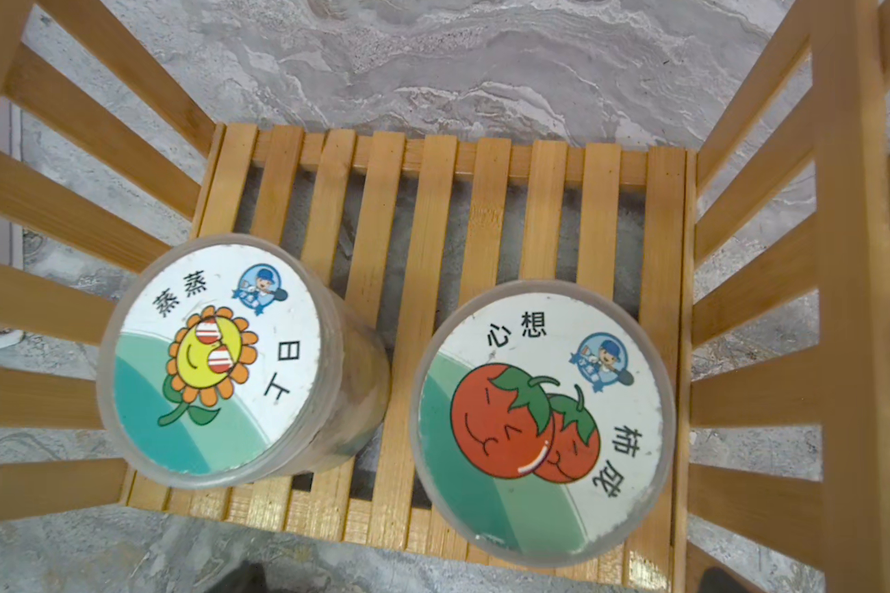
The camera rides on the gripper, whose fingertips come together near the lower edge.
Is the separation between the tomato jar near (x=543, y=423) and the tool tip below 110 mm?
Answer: Yes.
